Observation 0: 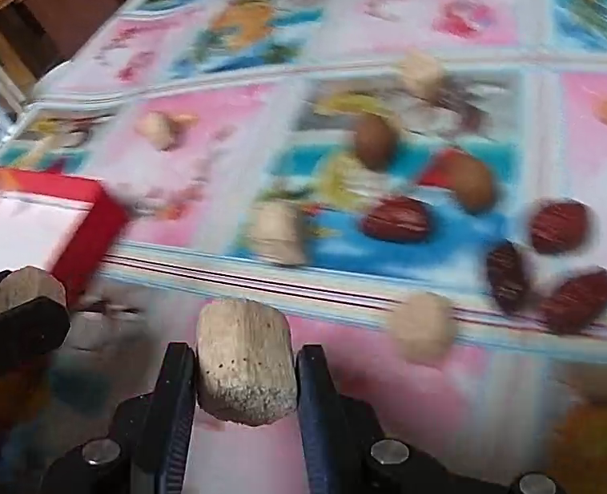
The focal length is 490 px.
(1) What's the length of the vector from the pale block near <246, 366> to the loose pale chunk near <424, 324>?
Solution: 69 mm
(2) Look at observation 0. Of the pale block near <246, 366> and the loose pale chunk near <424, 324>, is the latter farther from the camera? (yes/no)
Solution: yes
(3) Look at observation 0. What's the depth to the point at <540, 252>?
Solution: 168 mm
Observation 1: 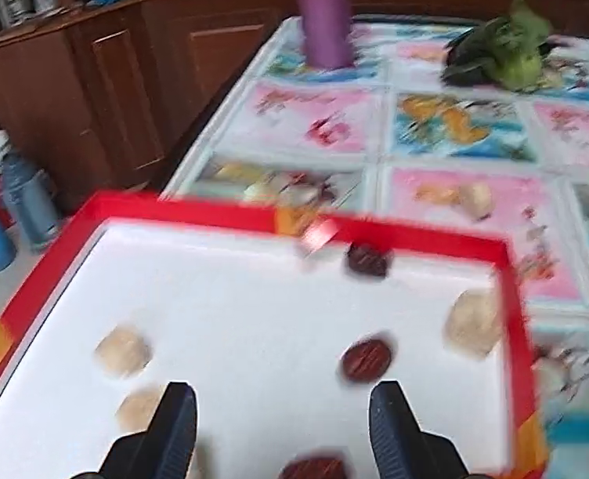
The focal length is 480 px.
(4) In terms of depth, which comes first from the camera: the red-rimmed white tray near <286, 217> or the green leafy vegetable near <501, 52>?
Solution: the red-rimmed white tray
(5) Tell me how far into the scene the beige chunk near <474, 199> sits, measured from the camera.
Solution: 301 mm
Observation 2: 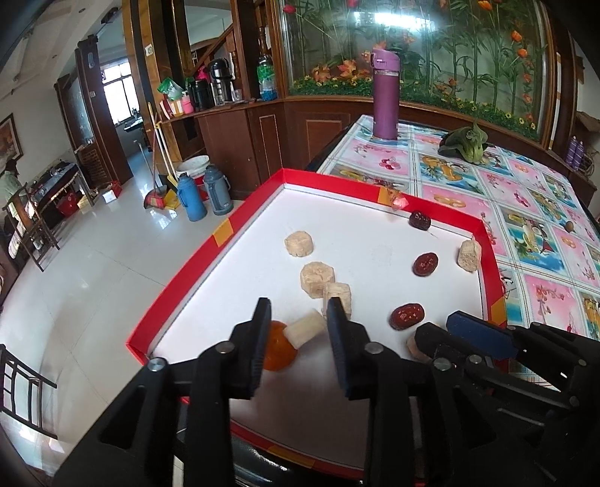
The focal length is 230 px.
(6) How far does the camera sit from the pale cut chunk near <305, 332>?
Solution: 128 mm
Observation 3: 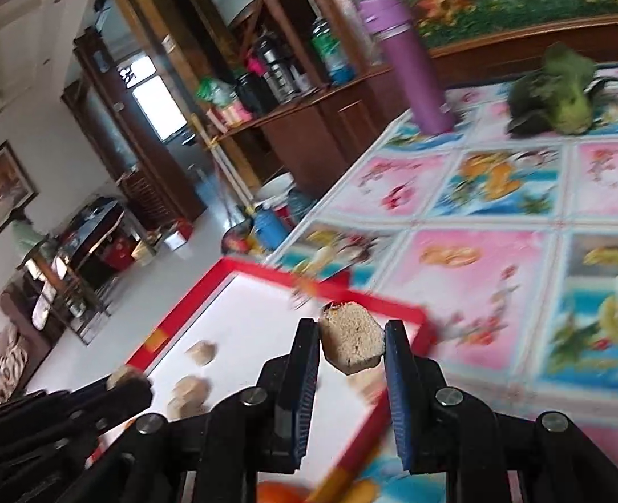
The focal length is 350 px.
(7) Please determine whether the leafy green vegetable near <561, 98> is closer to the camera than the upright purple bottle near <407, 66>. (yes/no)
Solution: yes
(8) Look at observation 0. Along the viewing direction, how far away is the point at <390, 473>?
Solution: 75 mm
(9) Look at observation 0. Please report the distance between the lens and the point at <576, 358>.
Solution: 142 mm
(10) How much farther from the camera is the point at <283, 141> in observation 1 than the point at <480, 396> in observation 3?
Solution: 234 mm
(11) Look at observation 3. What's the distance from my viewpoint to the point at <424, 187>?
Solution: 378 mm
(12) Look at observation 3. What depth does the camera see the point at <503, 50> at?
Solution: 912 mm
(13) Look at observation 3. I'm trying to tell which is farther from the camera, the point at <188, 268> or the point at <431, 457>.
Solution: the point at <188, 268>
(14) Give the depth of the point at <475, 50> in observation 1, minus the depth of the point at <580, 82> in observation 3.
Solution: 170 mm
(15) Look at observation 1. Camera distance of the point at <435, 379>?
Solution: 216 mm
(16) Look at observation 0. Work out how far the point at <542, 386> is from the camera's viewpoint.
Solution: 141 mm
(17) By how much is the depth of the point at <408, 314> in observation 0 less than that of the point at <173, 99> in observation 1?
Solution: 1339 mm
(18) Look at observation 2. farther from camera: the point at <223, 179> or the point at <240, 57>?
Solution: the point at <223, 179>
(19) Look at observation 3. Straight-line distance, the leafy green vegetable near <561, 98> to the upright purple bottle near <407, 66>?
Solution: 221 mm
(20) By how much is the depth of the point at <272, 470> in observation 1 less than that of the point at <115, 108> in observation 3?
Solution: 2820 mm
